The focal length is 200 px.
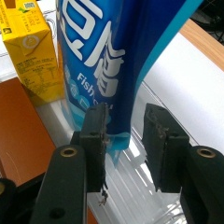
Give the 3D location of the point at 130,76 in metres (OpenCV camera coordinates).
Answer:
(0.010, -0.019, 0.109)

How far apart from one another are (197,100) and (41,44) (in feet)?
0.724

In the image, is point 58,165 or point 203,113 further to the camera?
point 203,113

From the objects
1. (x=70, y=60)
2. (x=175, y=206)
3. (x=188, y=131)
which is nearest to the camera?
(x=70, y=60)

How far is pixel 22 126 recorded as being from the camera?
0.588 feet

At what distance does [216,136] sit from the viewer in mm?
266

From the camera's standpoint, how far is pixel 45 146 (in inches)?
6.77

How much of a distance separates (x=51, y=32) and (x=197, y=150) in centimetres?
15.9

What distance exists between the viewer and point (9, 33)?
16.5cm

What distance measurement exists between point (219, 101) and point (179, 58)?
9.3 cm

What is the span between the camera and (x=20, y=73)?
0.197 metres

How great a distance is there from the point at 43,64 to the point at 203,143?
0.211 m

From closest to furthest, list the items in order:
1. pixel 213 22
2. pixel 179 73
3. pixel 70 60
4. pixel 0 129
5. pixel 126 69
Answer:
pixel 126 69, pixel 70 60, pixel 0 129, pixel 179 73, pixel 213 22

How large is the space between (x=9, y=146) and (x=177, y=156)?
0.477 feet

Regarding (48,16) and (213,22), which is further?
(213,22)

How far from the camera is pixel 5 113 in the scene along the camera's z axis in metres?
0.184

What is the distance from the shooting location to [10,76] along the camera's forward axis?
276 millimetres

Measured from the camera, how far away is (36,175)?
0.521 ft

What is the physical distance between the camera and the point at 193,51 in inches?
13.60

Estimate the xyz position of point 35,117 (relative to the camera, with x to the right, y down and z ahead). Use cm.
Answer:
(-7.1, 0.5, 18.6)

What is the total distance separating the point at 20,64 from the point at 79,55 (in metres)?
0.090

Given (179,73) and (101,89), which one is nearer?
(101,89)

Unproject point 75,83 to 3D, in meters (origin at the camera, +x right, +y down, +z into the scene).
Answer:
(-0.027, -0.021, 0.147)
